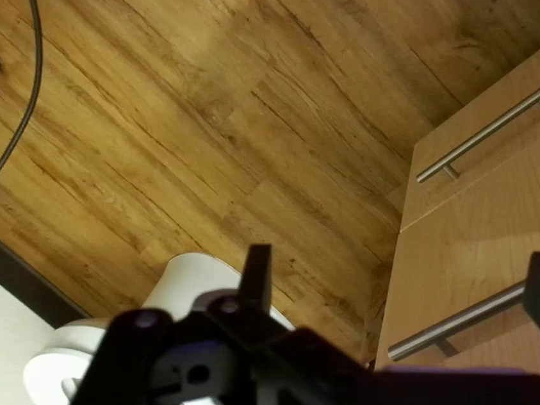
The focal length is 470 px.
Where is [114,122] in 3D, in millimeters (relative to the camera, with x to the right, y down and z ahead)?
(-365, -191, 1165)

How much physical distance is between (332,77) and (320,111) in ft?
0.25

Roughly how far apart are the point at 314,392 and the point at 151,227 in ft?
4.11

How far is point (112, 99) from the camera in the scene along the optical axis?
1135mm

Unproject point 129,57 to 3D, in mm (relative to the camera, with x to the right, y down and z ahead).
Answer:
(-303, -315, 1068)

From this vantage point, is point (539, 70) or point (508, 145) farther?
point (539, 70)

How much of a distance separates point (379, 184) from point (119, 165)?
2.137ft

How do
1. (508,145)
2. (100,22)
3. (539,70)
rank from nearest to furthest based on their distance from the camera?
(508,145), (539,70), (100,22)

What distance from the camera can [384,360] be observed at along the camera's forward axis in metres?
0.39

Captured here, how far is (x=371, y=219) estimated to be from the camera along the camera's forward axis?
41.74 inches

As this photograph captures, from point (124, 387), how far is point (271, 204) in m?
1.04

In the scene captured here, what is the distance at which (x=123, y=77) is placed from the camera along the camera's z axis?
3.606 ft

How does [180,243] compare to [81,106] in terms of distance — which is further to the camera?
[180,243]

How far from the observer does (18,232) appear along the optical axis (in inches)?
57.70

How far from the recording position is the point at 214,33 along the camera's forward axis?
97.2 cm

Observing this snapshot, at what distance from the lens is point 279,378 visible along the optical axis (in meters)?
0.09

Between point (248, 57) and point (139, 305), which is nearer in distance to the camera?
point (248, 57)

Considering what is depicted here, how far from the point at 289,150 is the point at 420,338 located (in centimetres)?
75.3

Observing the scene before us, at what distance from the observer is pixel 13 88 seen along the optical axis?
3.996ft

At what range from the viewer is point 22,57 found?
116.5 cm

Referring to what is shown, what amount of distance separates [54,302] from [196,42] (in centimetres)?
95.9

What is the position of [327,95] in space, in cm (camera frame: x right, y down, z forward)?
(11.7, -21.9, 95.4)

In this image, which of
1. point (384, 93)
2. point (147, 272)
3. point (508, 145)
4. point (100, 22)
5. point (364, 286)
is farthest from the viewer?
point (147, 272)
